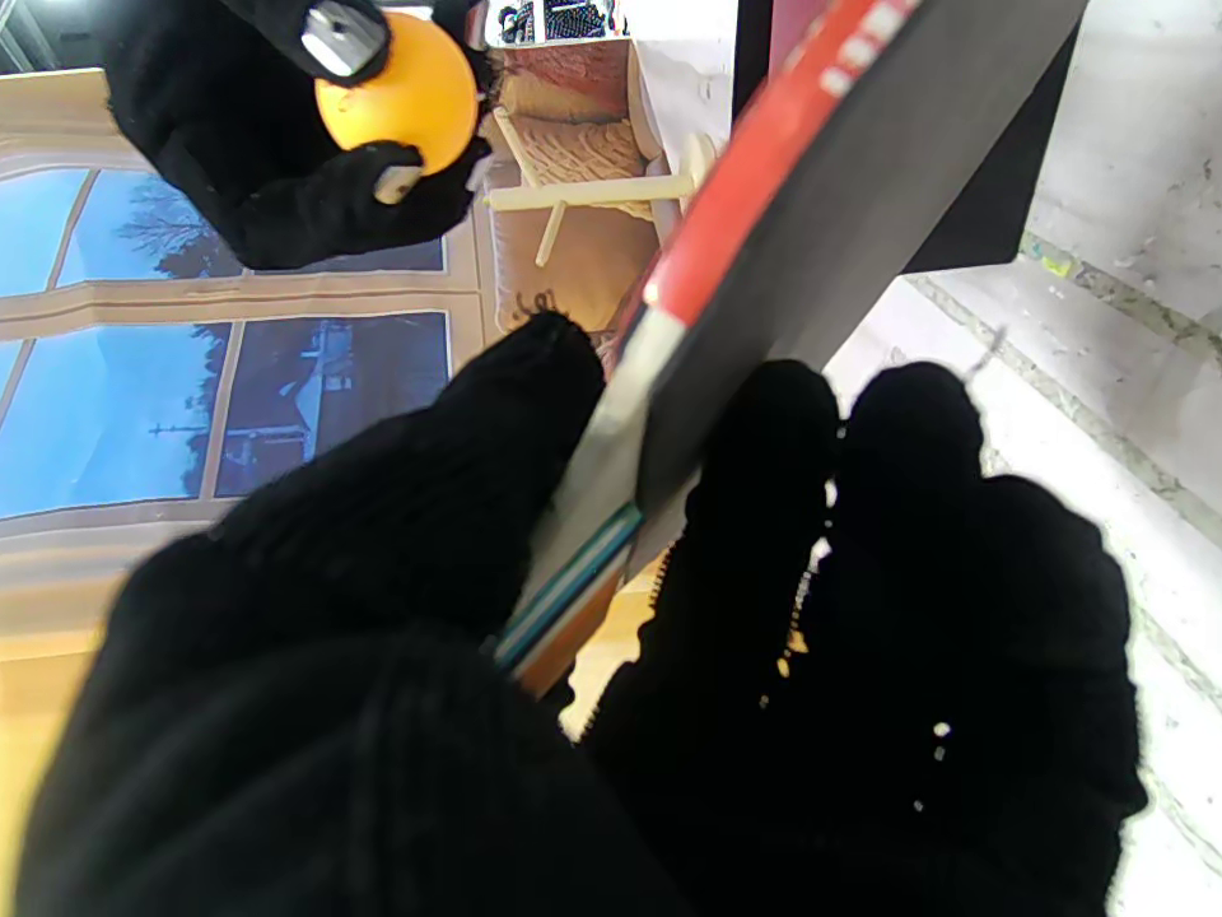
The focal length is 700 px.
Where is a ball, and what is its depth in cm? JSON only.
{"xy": [411, 106], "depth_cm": 16.9}
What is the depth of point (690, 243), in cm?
7.8
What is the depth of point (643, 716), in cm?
11.3
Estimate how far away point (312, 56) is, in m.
0.15
